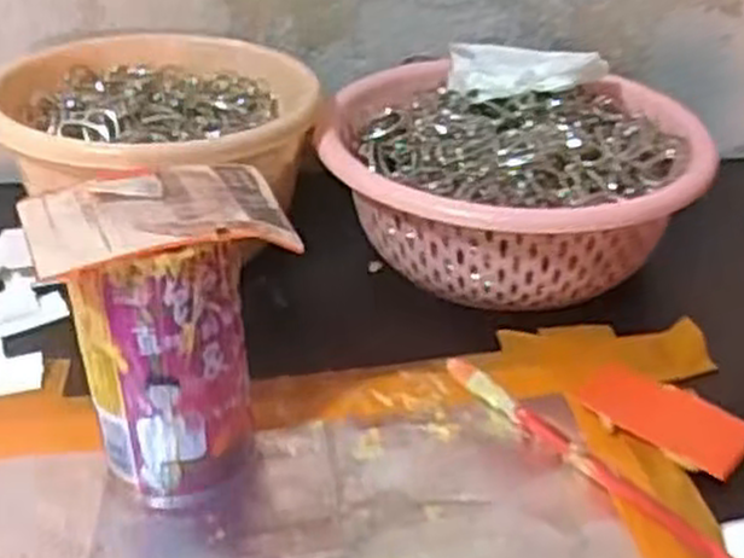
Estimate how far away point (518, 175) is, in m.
0.52
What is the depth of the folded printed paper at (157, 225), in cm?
36.9
